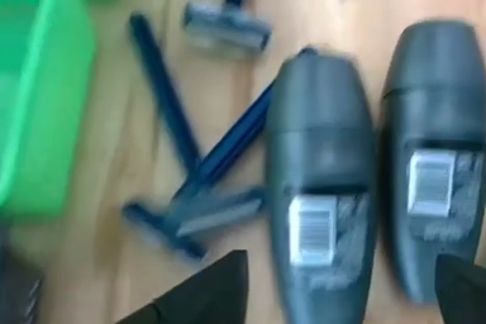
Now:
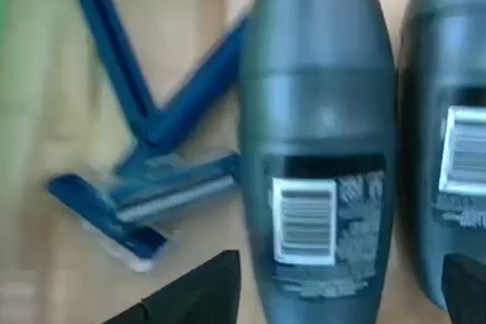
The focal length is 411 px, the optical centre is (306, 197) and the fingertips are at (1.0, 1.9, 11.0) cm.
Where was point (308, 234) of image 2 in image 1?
[314, 243]
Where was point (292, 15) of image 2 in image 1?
[304, 91]
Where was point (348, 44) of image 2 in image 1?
[342, 110]
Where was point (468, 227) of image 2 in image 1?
[429, 240]
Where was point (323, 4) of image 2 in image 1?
[324, 84]
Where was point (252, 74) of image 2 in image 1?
[275, 130]
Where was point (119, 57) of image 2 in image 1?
[177, 118]
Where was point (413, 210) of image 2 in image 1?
[390, 228]
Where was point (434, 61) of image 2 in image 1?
[403, 122]
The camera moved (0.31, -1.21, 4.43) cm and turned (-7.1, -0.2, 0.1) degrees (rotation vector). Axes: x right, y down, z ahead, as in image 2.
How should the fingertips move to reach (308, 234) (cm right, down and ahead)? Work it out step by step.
Same point in image 1: (314, 243)
Lens distortion: small
Corrected for the turn = (314, 243) rotated by (7.1, 0.2, -0.1) degrees = (315, 192)
Disparity in y = 192 − 234 = -42 px
Pixels from centre = 192 − 197 = -5 px
Depth = (focal length × move down − pixels from centre × move ahead) ÷ disparity = (411 × (-1.21) − (-5) × 4.43) ÷ (-42) = (-497.31 − (-22.15)) ÷ (-42) = -475.16 ÷ (-42) = 11.3 cm
Right of the camera = (x − centre x) × depth ÷ focal length = (308 − 306) × 11.3 ÷ 411 = 0.1 cm
Down from the camera = (y − centre y) × depth ÷ focal length = (234 − 197) × 11.3 ÷ 411 = 1.0 cm
From the fingertips = (right, down, depth) − fingertips = (0.1, 1.0, 11.3) − (1.0, 1.9, 11.0) = (-0.9, -0.9, 0.3) cm
Between the fingers? maybe
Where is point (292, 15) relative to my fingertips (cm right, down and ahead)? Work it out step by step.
Same point in image 1: (304, 91)
Lens distortion: small
Corrected for the turn = (304, 91) rotated by (7.1, 0.2, -0.1) degrees = (305, 35)
Disparity in y = 35 − 15 = 20 px
Pixels from centre = 35 − 197 = -162 px
Depth = (focal length × move down − pixels from centre × move ahead) ÷ disparity = (411 × (-1.21) − (-162) × 4.43) ÷ 20 = (-497.31 − (-717.66)) ÷ 20 = 220.35 ÷ 20 = 11.0 cm
Right of the camera = (x − centre x) × depth ÷ focal length = (292 − 306) × 11.0 ÷ 411 = -0.4 cm
Down from the camera = (y − centre y) × depth ÷ focal length = (15 − 197) × 11.0 ÷ 411 = -4.9 cm
From the fingertips = (right, down, depth) − fingertips = (-0.4, -4.9, 11.0) − (1.0, 1.9, 11.0) = (-1.4, -6.8, 0.0) cm
Between the fingers? no
